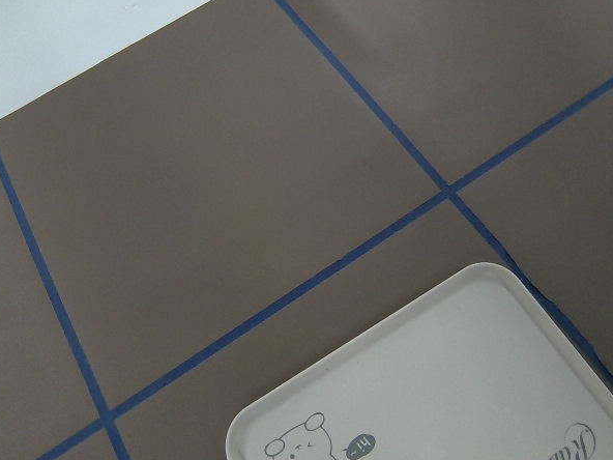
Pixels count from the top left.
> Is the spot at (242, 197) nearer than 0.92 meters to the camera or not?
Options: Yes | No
Yes
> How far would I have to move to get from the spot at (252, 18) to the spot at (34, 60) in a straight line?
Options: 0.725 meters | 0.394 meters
0.394 meters
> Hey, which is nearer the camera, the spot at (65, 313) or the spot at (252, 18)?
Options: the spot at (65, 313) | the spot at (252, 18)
the spot at (65, 313)
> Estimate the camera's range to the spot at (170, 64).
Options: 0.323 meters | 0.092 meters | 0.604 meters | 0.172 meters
0.604 meters
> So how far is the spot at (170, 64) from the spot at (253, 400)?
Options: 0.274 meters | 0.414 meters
0.414 meters
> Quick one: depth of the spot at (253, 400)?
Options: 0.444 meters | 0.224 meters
0.444 meters
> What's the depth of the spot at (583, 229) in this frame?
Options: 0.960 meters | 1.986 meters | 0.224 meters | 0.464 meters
0.464 meters
